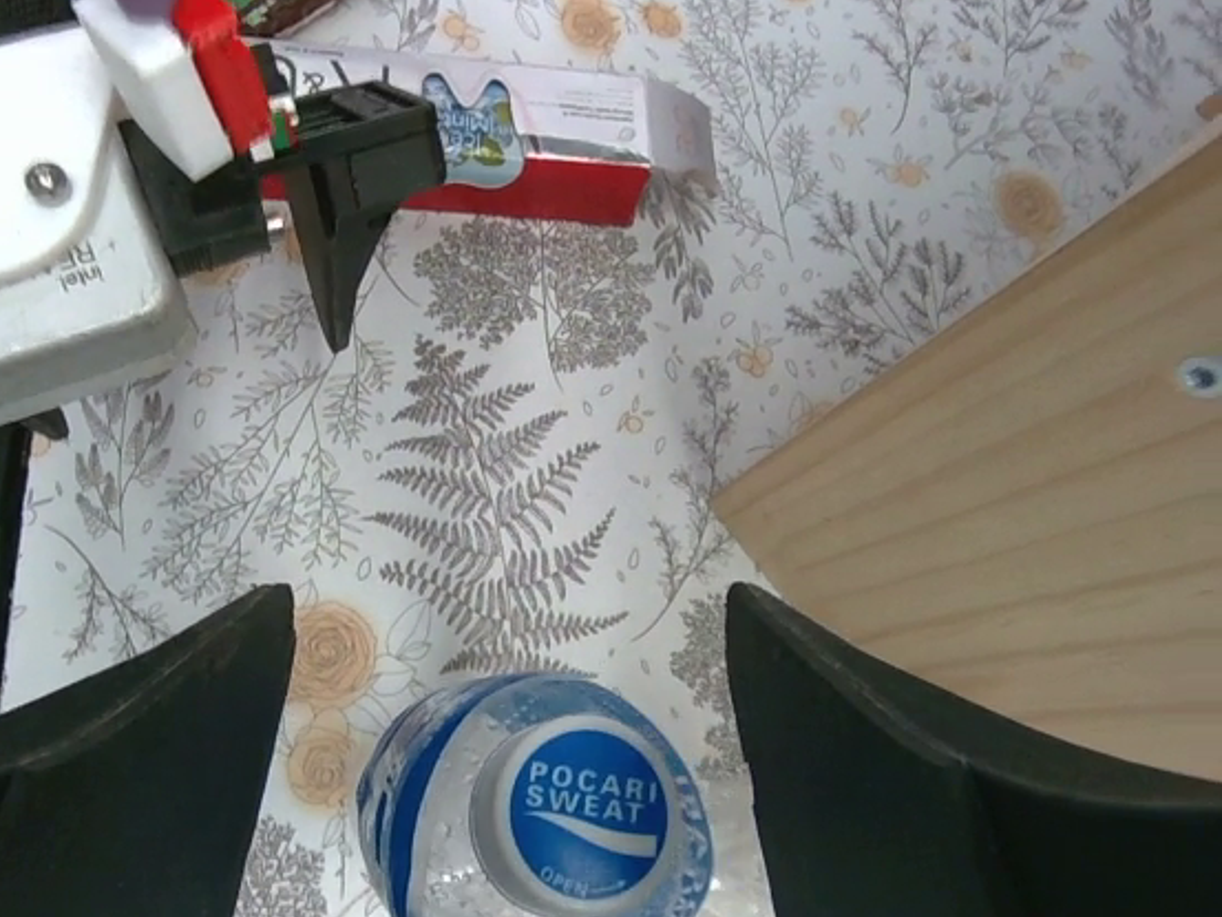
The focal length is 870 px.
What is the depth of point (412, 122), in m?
0.185
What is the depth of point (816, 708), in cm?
10.4
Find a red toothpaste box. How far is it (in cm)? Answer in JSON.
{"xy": [546, 142], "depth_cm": 35.8}
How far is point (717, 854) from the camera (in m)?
0.331
